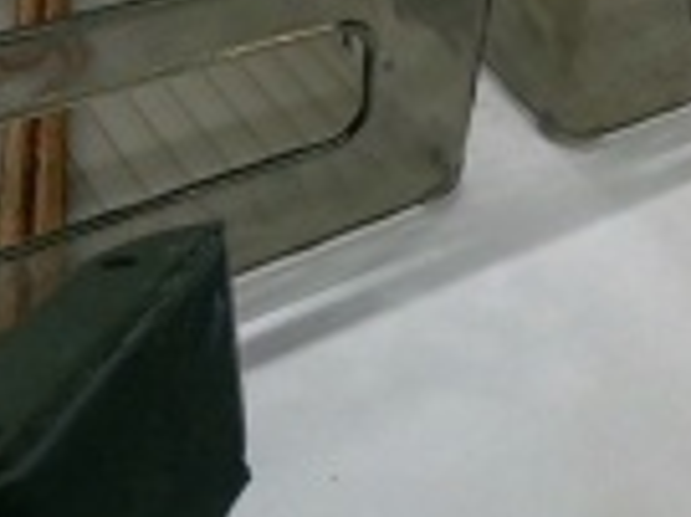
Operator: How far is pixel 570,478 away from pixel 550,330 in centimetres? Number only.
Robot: 3.9
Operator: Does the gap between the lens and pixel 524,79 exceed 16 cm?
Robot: Yes
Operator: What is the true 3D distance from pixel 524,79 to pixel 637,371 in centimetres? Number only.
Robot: 9.2
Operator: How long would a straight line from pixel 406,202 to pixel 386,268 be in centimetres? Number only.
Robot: 1.9
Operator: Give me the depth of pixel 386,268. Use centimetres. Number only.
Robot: 25.8
